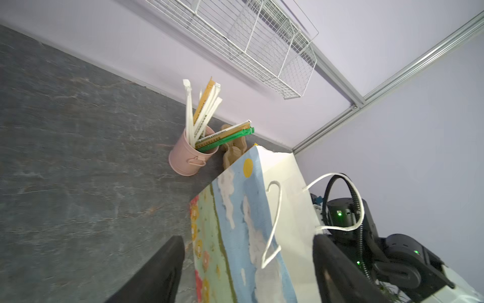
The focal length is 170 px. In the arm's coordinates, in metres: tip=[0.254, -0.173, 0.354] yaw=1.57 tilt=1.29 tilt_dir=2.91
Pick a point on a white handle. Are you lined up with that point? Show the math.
White handle: at (264, 261)
Going straight down, the gripper lands at: (117, 297)
Gap right in the image ~ 0.104 m
Gap up in the image ~ 0.020 m
Image right, in the arm's axes = (cos(yaw), sin(yaw)) = (cos(1.57), sin(1.57)) = (0.001, 1.000)
Image up, in the arm's axes = (-sin(yaw), cos(yaw)) = (-1.000, 0.001)
Move = gap right * image right + gap up * image up = 0.104 * (0.001, 1.000) + 0.020 * (-1.000, 0.001) = (-0.020, 0.104) m
Target = tip + move = (0.254, -0.173) + (-0.020, 0.104) = (0.234, -0.069) m
Distance to move = sqrt((-0.020)**2 + 0.104**2) = 0.106 m
Lined up (within 0.02 m)? 0.106 >= 0.02, so no
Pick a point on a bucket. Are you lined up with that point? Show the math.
Bucket: at (187, 159)
Going straight down, the gripper lands at: (117, 297)
Gap right in the image ~ 0.031 m
Gap up in the image ~ 0.245 m
Image right, in the arm's axes = (cos(yaw), sin(yaw)) = (cos(1.57), sin(1.57)) = (0.001, 1.000)
Image up, in the arm's axes = (-sin(yaw), cos(yaw)) = (-1.000, 0.001)
Move = gap right * image right + gap up * image up = 0.031 * (0.001, 1.000) + 0.245 * (-1.000, 0.001) = (-0.245, 0.031) m
Target = tip + move = (0.254, -0.173) + (-0.245, 0.031) = (0.009, -0.142) m
Distance to move = sqrt((-0.245)**2 + 0.031**2) = 0.247 m
Lined up (within 0.02 m)? 0.247 >= 0.02, so no
